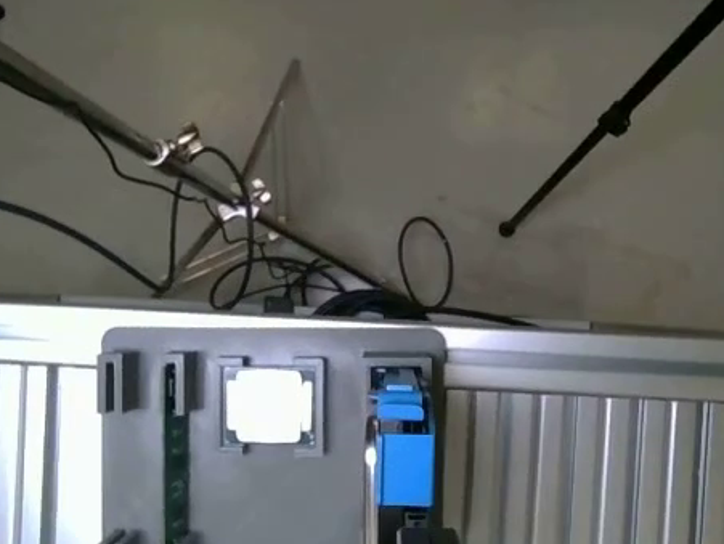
pixel (233, 276) depth:
114 cm.
pixel (387, 101) depth:
124 cm.
pixel (16, 167) depth:
127 cm.
pixel (686, 133) depth:
121 cm.
pixel (307, 280) depth:
118 cm.
pixel (492, 180) depth:
122 cm.
Distance (pixel (528, 435), pixel (233, 276)):
84 cm.
